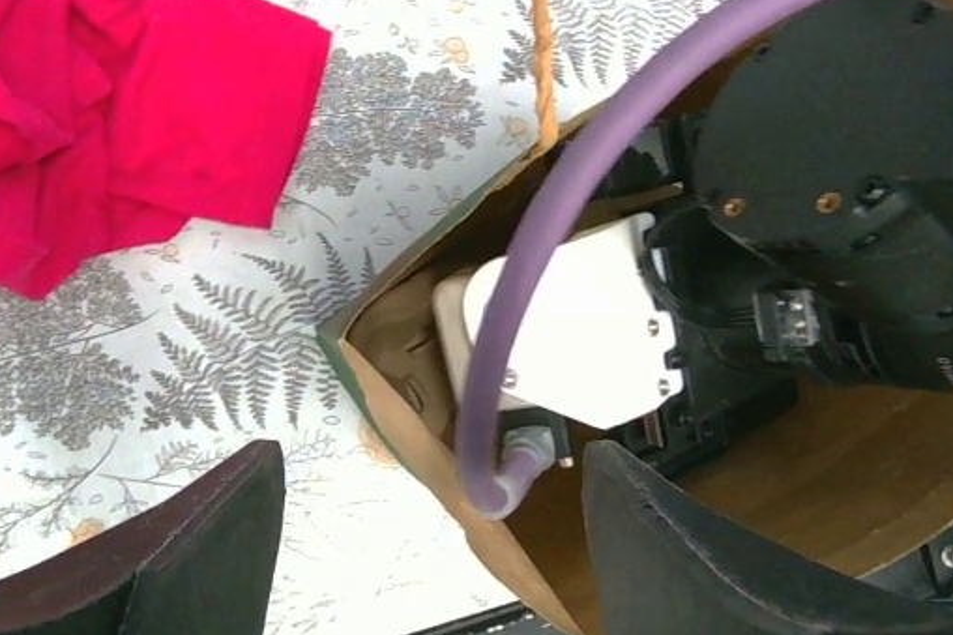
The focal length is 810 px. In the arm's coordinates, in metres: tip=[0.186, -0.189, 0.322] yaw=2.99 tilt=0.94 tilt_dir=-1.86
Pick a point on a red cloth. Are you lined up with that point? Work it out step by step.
Red cloth: at (0, 173)
Spot straight below the gripper: (341, 407)
Error right in the image ≈ -0.166 m
Error up in the image ≈ 0.112 m
Image right, in the arm's axes = (cos(yaw), sin(yaw)) = (cos(2.99), sin(2.99)) = (-0.989, 0.151)
Image up, in the arm's axes = (-sin(yaw), cos(yaw)) = (-0.151, -0.989)
Move = error right × image right + error up × image up = -0.166 × (-0.989, 0.151) + 0.112 × (-0.151, -0.989) = (0.147, -0.136) m
Target = tip + move = (0.186, -0.189) + (0.147, -0.136) = (0.333, -0.325) m
Distance to move = √(0.147² + (-0.136)²) = 0.200 m
Lined up (within 0.02 m)? 0.200 ≥ 0.02, so no
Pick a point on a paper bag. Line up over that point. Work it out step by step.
Paper bag: at (873, 467)
Spot straight below the gripper: (341, 407)
Error right in the image ≈ 0.162 m
Error up in the image ≈ -0.016 m
Image right, in the arm's axes = (cos(yaw), sin(yaw)) = (cos(2.99), sin(2.99)) = (-0.989, 0.151)
Image up, in the arm's axes = (-sin(yaw), cos(yaw)) = (-0.151, -0.989)
Move = error right × image right + error up × image up = 0.162 × (-0.989, 0.151) + (-0.016) × (-0.151, -0.989) = (-0.158, 0.040) m
Target = tip + move = (0.186, -0.189) + (-0.158, 0.040) = (0.028, -0.149) m
Distance to move = √((-0.158)² + 0.040²) = 0.163 m
Lined up before moving (within 0.02 m)? 0.163 ≥ 0.02, so no
